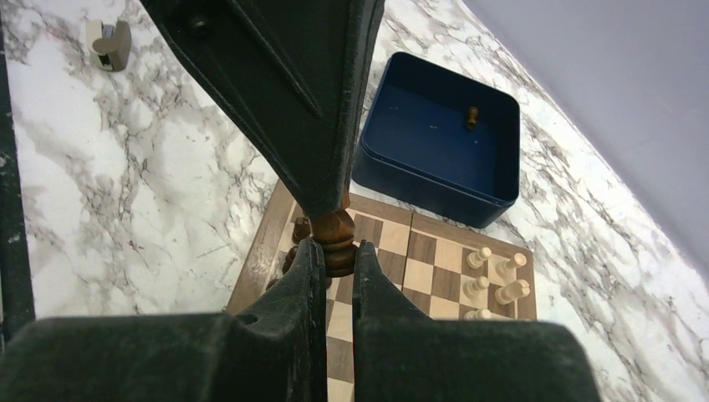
Is 74 cm more than the distance from the fingertips to the blue box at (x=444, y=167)? Yes or no?
Answer:
yes
What is the lateral distance, with direction, from the gripper tips to the board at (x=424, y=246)? Answer in centimeters.
Answer:
right by 7.4 cm
From the tips of the fingers, how far forward along the approach axis is the board? Answer in centimeters.
Answer:
approx. 12.2 cm
